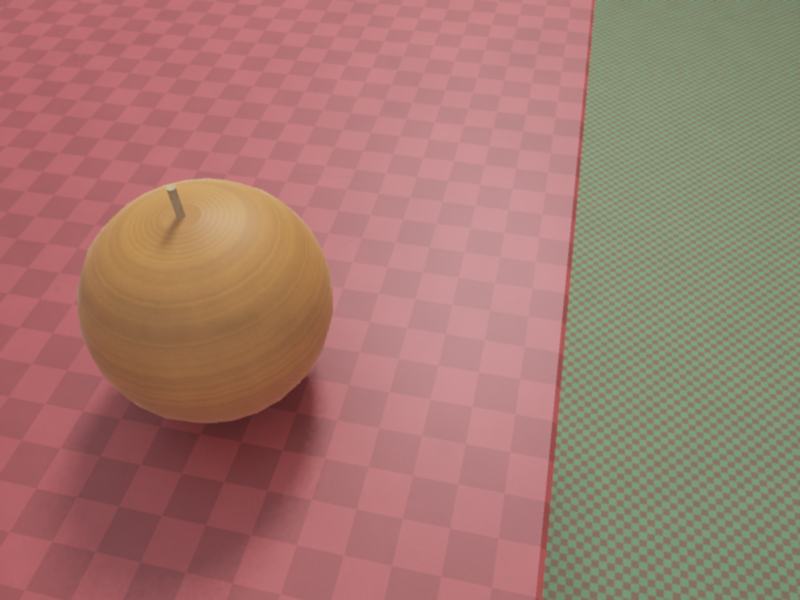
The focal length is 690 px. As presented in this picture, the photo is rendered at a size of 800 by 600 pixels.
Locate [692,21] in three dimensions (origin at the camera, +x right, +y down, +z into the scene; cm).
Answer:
(85.5, -81.4, 202.5)

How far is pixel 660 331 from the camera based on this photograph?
127.9 cm

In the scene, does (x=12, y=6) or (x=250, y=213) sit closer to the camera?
(x=250, y=213)

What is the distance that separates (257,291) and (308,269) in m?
0.020

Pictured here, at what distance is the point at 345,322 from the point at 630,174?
4.792ft

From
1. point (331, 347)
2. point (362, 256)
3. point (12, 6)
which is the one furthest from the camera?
point (12, 6)

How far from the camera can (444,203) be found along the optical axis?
29.5 centimetres

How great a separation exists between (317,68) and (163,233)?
0.697ft

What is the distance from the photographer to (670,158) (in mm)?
1611

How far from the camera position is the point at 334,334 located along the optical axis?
0.821 feet

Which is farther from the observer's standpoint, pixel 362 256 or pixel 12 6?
pixel 12 6

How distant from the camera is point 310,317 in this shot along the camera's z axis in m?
0.199

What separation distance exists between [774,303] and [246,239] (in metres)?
1.356

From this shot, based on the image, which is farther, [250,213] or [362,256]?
[362,256]

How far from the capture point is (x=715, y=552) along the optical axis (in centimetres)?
101.0

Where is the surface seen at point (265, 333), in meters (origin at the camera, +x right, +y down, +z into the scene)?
(-0.036, 0.009, 0.187)

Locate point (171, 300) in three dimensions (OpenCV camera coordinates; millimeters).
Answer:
(-59, 0, 179)

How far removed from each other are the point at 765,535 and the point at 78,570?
1076 mm

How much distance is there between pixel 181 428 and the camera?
22.6 cm

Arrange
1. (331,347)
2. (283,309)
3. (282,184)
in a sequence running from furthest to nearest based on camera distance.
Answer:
1. (282,184)
2. (331,347)
3. (283,309)

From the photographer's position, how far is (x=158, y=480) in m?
0.214

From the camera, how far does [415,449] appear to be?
21.9 centimetres

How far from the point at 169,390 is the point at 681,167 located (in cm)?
160.4
